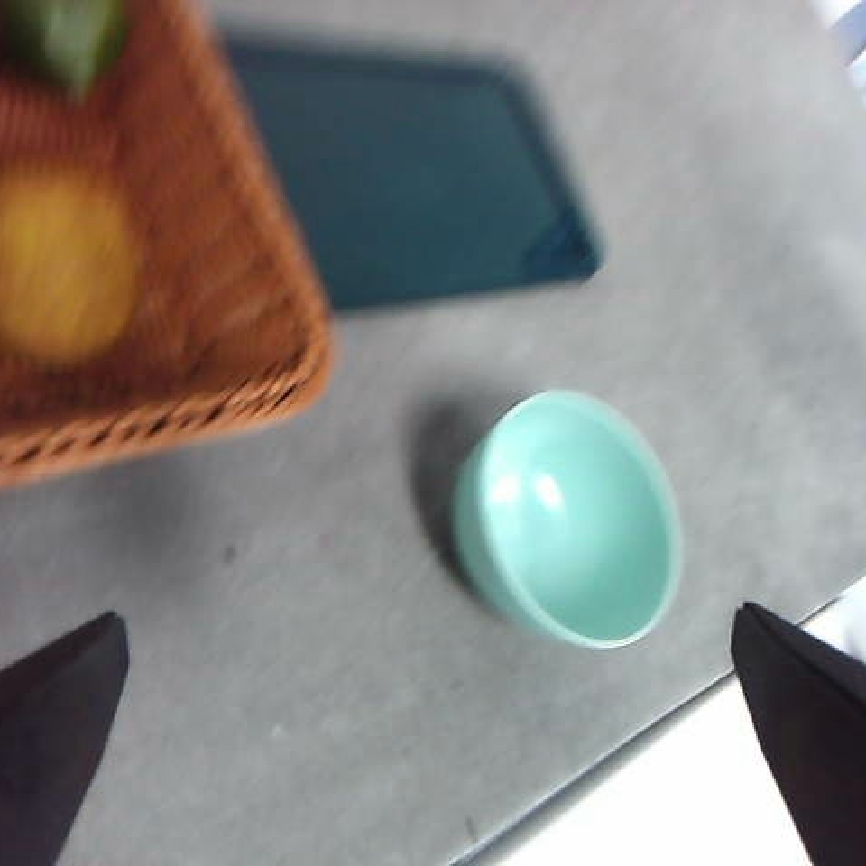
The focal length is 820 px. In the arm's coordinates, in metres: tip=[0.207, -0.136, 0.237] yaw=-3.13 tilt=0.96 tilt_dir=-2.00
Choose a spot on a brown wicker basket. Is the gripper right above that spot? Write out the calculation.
Brown wicker basket: pixel (226, 350)
Going straight down, the gripper lands at: (117, 763)
Offset right in the picture ~ 0.009 m
Offset up in the picture ~ 0.156 m
Picture right, in the arm's axes = (cos(yaw), sin(yaw)) = (cos(-3.13), sin(-3.13)) = (-1.000, -0.012)
Picture up, in the arm's axes = (-sin(yaw), cos(yaw)) = (0.012, -1.000)
Move = offset right * picture right + offset up * picture up = 0.009 * (-1.000, -0.012) + 0.156 * (0.012, -1.000) = (-0.007, -0.156) m
New position = tip + move = (0.207, -0.136) + (-0.007, -0.156) = (0.200, -0.292) m
Length of the move = sqrt((-0.007)**2 + (-0.156)**2) = 0.156 m
Lined up (within 0.02 m)? 0.156 >= 0.02, so no
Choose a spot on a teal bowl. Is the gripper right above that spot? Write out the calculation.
Teal bowl: pixel (567, 524)
Going straight down, the gripper lands at: (117, 763)
Offset right in the picture ~ 0.207 m
Offset up in the picture ~ 0.127 m
Picture right, in the arm's axes = (cos(yaw), sin(yaw)) = (cos(-3.13), sin(-3.13)) = (-1.000, -0.012)
Picture up, in the arm's axes = (-sin(yaw), cos(yaw)) = (0.012, -1.000)
Move = offset right * picture right + offset up * picture up = 0.207 * (-1.000, -0.012) + 0.127 * (0.012, -1.000) = (-0.205, -0.129) m
New position = tip + move = (0.207, -0.136) + (-0.205, -0.129) = (0.002, -0.265) m
Length of the move = sqrt((-0.205)**2 + (-0.129)**2) = 0.242 m
Lined up (within 0.02 m)? 0.242 >= 0.02, so no
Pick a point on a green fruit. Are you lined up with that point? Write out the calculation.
Green fruit: pixel (65, 40)
Going straight down, the gripper lands at: (117, 763)
Offset right in the picture ~ -0.077 m
Offset up in the picture ~ 0.251 m
Picture right, in the arm's axes = (cos(yaw), sin(yaw)) = (cos(-3.13), sin(-3.13)) = (-1.000, -0.012)
Picture up, in the arm's axes = (-sin(yaw), cos(yaw)) = (0.012, -1.000)
Move = offset right * picture right + offset up * picture up = -0.077 * (-1.000, -0.012) + 0.251 * (0.012, -1.000) = (0.080, -0.250) m
New position = tip + move = (0.207, -0.136) + (0.080, -0.250) = (0.287, -0.386) m
Length of the move = sqrt(0.080**2 + (-0.250)**2) = 0.262 m
Lined up (within 0.02 m)? 0.262 >= 0.02, so no
